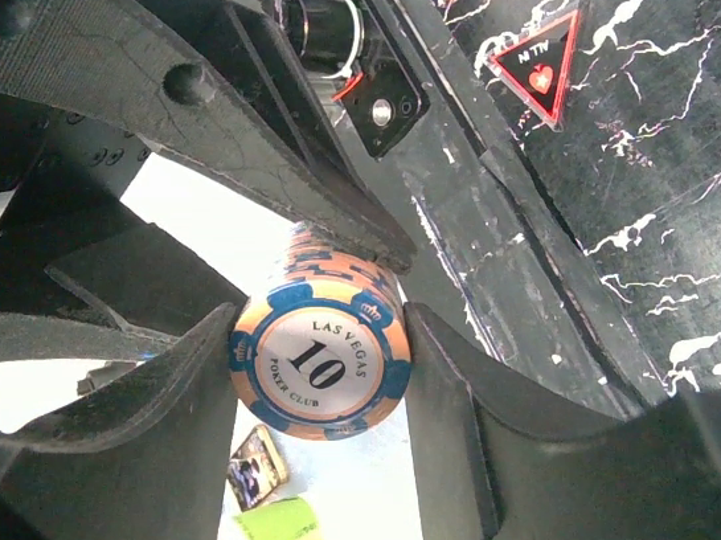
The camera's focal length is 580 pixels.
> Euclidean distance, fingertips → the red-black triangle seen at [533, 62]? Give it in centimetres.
24.9 cm.
